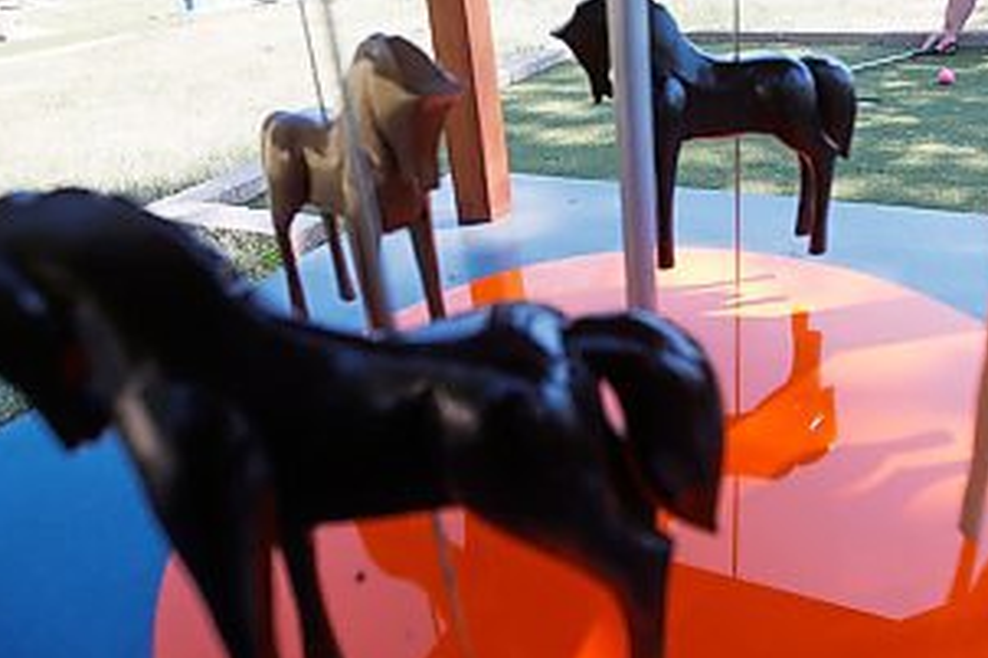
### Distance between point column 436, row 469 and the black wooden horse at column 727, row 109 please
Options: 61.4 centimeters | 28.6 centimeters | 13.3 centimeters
61.4 centimeters

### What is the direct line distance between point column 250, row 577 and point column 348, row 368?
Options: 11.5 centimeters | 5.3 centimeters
11.5 centimeters

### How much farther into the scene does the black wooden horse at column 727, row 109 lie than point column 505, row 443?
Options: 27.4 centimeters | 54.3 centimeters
54.3 centimeters

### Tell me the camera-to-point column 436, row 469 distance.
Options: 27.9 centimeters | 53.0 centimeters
53.0 centimeters

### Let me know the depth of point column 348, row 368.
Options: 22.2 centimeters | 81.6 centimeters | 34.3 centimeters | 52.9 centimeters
52.9 centimeters

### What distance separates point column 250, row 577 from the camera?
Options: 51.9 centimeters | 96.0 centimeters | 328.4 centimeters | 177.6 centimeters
51.9 centimeters

